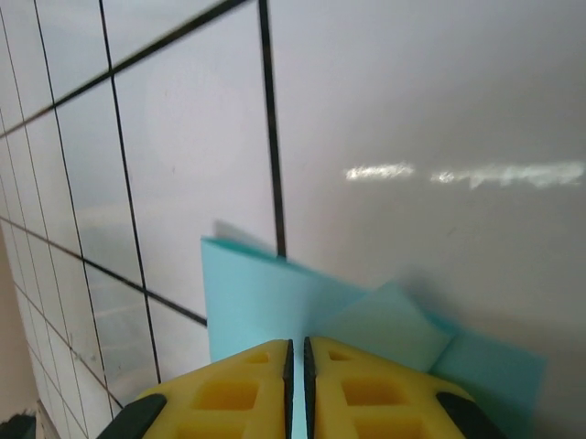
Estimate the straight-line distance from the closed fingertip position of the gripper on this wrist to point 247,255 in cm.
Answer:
3.2

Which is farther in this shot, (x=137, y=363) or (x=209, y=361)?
(x=137, y=363)

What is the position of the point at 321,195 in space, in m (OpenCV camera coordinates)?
(0.007, -0.007, 0.085)

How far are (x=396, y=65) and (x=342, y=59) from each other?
0.013 meters

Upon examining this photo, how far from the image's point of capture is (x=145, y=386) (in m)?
0.201

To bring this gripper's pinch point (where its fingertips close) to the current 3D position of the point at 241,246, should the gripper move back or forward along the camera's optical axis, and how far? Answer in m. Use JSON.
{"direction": "forward", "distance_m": 0.018}

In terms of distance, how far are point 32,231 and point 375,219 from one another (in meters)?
0.397

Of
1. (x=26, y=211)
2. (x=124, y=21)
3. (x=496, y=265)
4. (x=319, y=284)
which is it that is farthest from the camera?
(x=26, y=211)

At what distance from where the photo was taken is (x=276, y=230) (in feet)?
0.322

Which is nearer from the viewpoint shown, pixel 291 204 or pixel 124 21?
pixel 291 204

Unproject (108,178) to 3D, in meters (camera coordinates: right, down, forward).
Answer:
(-0.093, -0.022, 0.181)

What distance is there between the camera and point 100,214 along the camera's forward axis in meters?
0.200

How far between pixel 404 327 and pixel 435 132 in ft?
0.129

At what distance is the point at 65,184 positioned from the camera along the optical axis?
23.9 cm

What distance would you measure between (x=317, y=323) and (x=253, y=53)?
0.071 metres

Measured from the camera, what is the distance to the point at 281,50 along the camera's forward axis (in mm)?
85

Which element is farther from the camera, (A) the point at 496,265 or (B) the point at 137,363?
(B) the point at 137,363

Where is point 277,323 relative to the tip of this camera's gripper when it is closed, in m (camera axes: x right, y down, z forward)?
(-0.006, -0.006, 0.009)

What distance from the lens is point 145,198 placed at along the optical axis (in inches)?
6.07

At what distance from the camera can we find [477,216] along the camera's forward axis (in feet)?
0.201

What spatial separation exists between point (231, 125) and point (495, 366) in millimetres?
86

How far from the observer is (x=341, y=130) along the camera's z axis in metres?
0.077

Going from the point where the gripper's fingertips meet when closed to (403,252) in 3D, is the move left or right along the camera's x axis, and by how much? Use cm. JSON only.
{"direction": "right", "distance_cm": 2.0}

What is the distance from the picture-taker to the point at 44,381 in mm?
512

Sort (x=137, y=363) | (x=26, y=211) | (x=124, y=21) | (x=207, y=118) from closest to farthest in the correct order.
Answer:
(x=207, y=118)
(x=124, y=21)
(x=137, y=363)
(x=26, y=211)

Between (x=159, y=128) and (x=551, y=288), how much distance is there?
127mm

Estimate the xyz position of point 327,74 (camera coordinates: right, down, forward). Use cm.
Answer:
(0.7, -3.2, 7.7)
